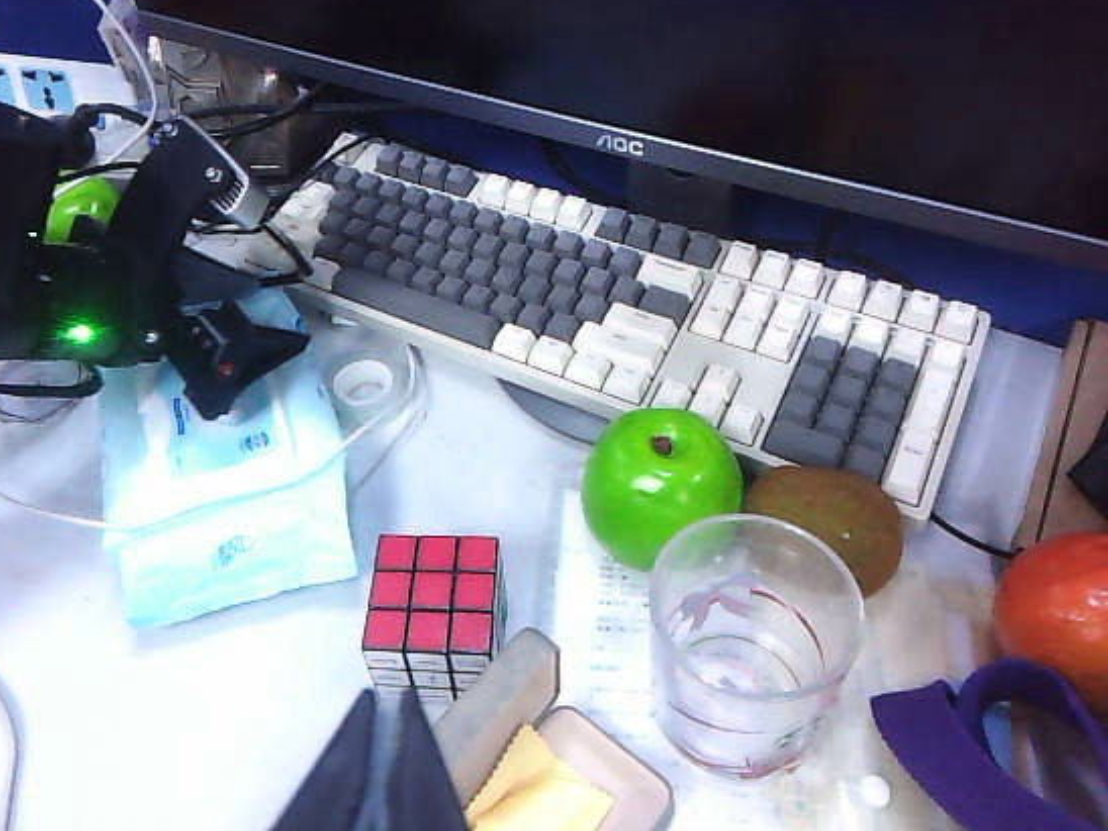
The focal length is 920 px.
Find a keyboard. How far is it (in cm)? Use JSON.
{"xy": [607, 310], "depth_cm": 54.3}
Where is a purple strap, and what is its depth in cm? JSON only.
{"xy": [931, 724], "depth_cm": 35.3}
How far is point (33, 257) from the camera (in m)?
0.412
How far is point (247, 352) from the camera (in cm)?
46.6
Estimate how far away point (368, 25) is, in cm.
45.9
